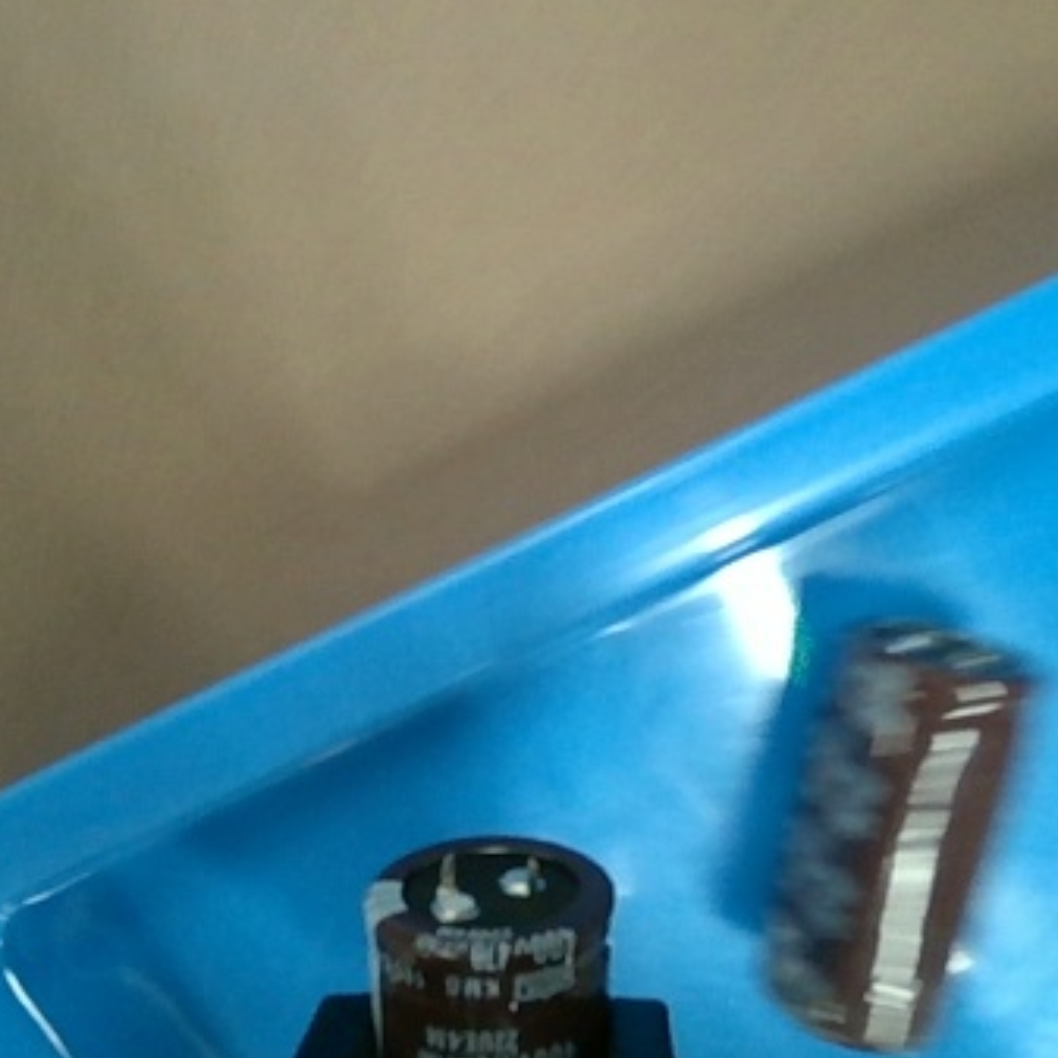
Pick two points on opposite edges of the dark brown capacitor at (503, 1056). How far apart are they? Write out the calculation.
Physical size ≈ 2.6 cm
Opposite edges: (381, 1056), (607, 1056)
Size in pixels = 607 − 381 = 226 px
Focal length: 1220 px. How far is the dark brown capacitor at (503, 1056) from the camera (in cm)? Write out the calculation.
Depth = focal length × physical size ÷ size in pixels = 1220 × 2.6 ÷ 226 = 14.0 cm
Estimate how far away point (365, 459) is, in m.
0.18
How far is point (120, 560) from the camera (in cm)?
18.2
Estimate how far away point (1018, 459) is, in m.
0.19
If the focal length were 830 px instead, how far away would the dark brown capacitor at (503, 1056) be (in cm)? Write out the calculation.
Depth = focal length × physical size ÷ size in pixels = 830 × 2.6 ÷ 226 = 9.5 cm
